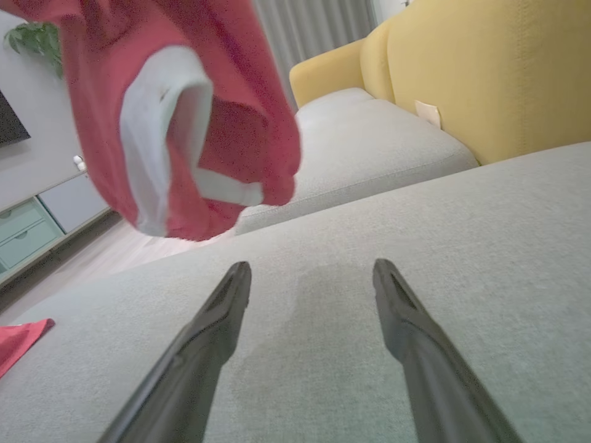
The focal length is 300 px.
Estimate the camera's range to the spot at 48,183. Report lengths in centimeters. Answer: approx. 260.6cm
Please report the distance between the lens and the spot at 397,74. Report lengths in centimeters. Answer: approx. 131.6cm
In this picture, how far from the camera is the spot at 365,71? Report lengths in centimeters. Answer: approx. 223.6cm
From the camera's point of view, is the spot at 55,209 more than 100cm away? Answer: yes
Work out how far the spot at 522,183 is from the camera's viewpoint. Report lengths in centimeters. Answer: approx. 32.9cm
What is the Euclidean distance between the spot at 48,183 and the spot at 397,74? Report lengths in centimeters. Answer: approx. 283.0cm
